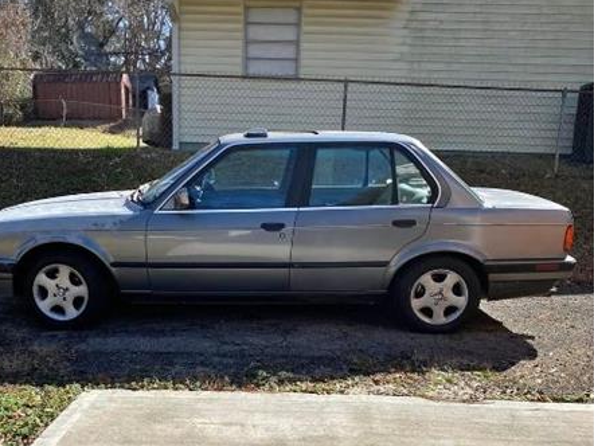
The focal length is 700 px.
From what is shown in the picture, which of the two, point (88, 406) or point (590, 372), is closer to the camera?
point (88, 406)

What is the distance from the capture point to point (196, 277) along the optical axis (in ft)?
17.3

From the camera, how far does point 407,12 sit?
1316cm

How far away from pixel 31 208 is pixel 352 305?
2.84 m

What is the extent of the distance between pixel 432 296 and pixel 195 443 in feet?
8.36

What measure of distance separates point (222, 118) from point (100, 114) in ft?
57.7

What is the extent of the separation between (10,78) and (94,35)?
18.8 metres

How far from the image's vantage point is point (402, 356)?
16.4ft

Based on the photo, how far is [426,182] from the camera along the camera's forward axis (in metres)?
5.42

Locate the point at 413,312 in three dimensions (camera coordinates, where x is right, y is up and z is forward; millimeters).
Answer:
(902, -695, 5426)

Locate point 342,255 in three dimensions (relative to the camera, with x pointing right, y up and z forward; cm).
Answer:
(34, -25, 529)

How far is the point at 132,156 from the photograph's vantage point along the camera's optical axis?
1181cm

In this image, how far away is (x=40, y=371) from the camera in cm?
454

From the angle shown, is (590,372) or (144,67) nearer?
(590,372)

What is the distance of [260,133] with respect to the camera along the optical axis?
5.55m

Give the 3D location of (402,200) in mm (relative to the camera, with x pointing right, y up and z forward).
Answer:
(815, 171, 5411)

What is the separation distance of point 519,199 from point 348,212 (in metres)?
1.52

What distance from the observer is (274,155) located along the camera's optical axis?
5.45 m

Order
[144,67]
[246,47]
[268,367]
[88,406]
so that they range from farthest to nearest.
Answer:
1. [144,67]
2. [246,47]
3. [268,367]
4. [88,406]

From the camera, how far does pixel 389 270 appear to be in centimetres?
535

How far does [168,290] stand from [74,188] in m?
5.90

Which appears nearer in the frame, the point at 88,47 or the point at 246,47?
the point at 246,47

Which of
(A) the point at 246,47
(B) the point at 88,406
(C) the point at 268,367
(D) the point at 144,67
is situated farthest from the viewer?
(D) the point at 144,67
